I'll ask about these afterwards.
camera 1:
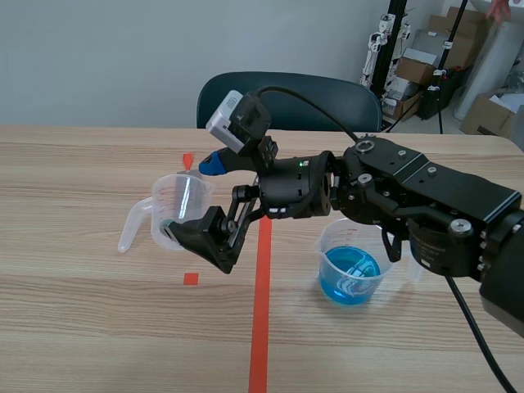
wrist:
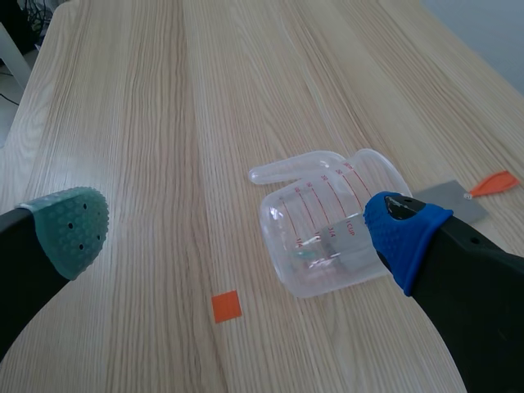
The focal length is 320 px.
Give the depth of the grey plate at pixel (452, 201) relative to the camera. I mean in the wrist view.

The estimated depth of the grey plate at pixel (452, 201) from the camera is 30.0 cm.

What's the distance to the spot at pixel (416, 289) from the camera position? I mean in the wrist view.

The spot at pixel (416, 289) lies at roughly 9.4 cm from the camera.

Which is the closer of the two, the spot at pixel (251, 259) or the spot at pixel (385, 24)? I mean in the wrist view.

Comparing how far the spot at pixel (251, 259) and the spot at pixel (385, 24) are from the camera, the nearer is the spot at pixel (251, 259).

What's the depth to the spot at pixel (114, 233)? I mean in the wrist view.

The distance from the camera to the spot at pixel (114, 233) is 27.8 cm.

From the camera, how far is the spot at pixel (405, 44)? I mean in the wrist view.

The depth of the spot at pixel (405, 44) is 46.1 cm.

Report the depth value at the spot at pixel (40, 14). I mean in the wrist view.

The spot at pixel (40, 14) is at a depth of 171.4 cm.

